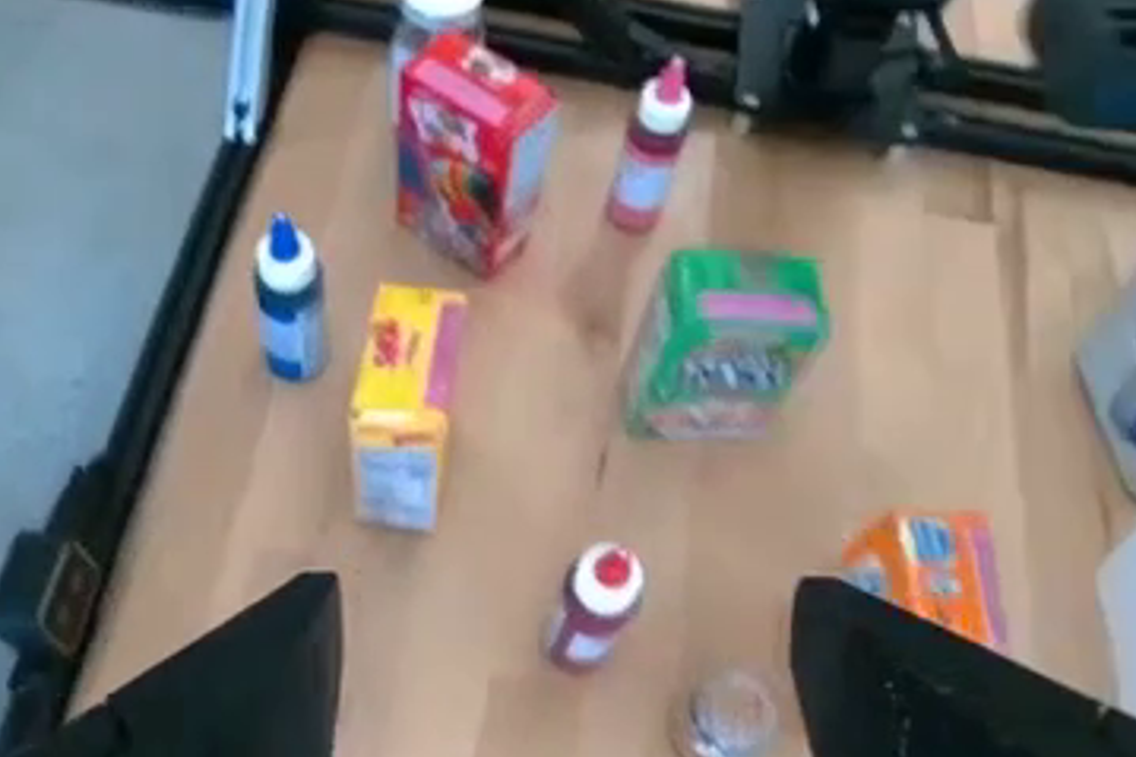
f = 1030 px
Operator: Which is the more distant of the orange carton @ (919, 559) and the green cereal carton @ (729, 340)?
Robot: The green cereal carton is farther.
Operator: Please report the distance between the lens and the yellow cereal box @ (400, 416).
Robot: The yellow cereal box @ (400, 416) sits about 0.430 meters away.
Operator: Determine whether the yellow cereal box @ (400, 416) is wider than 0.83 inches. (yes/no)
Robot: yes
